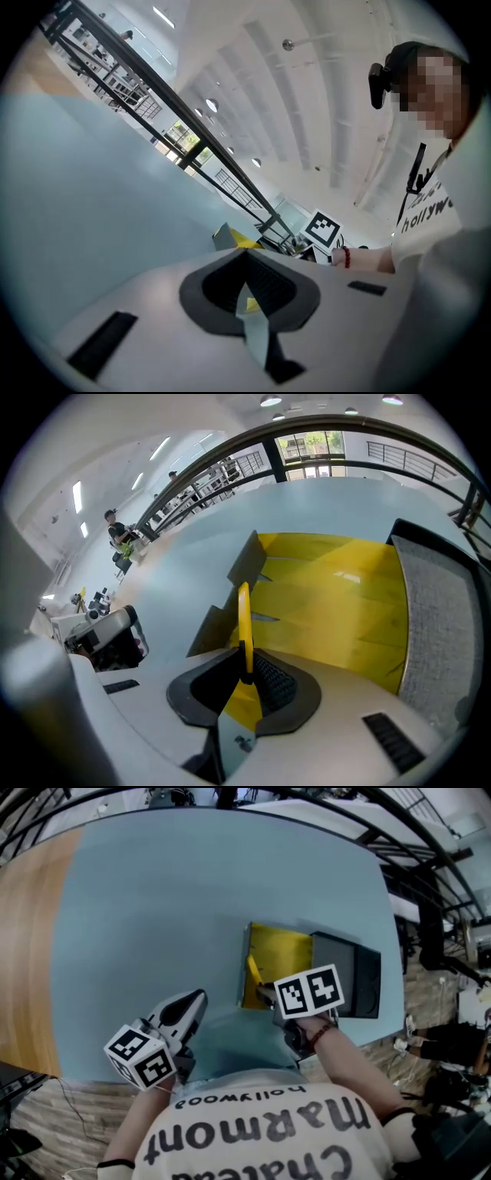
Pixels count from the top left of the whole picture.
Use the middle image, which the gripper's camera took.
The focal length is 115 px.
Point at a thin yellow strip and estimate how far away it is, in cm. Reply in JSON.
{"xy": [244, 617], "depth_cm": 11.0}
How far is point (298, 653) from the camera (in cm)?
11.8
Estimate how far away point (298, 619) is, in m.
0.14
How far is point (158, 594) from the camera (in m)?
0.30
